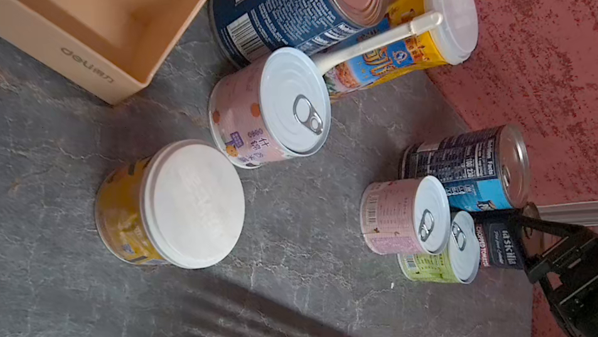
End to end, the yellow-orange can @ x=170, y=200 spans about 9.1 centimeters.
